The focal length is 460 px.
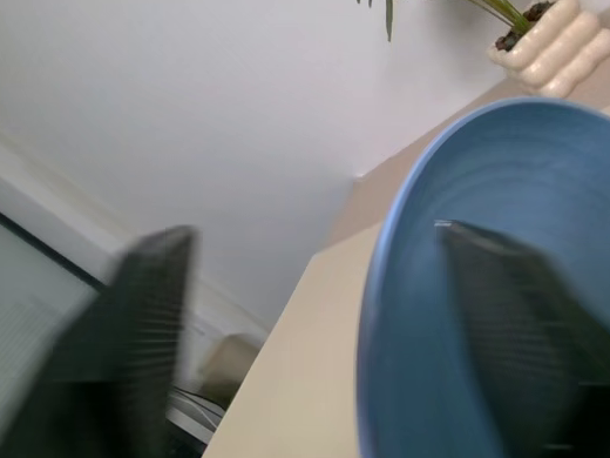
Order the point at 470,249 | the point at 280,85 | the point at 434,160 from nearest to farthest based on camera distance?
the point at 470,249 < the point at 434,160 < the point at 280,85

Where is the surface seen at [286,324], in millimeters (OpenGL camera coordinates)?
(-30, -152, -746)

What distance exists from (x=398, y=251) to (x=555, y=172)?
3.57 inches

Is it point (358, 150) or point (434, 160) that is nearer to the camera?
point (434, 160)

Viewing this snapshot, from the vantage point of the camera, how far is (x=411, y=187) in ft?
0.393

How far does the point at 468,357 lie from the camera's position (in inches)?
3.50

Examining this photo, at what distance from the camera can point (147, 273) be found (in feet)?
0.248

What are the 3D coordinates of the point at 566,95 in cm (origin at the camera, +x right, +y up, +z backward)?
(27.7, 14.2, -50.5)

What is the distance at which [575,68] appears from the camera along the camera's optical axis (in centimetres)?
49.5

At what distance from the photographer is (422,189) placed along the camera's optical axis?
0.129 m

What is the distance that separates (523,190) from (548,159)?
0.016 metres

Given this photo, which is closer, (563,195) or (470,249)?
(470,249)

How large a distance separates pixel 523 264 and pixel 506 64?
1.684 ft

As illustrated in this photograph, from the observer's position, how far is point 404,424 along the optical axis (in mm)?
92

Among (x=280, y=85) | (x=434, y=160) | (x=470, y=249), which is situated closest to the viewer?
(x=470, y=249)

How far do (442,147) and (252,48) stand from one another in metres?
0.731

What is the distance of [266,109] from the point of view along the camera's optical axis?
884 millimetres

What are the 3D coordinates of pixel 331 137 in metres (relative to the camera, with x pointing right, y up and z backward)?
(0.049, 0.170, -0.870)

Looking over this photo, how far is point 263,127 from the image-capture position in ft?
3.021

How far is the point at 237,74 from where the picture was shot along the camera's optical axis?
848 mm

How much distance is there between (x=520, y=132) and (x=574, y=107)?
2.8cm

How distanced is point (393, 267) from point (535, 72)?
1.618ft
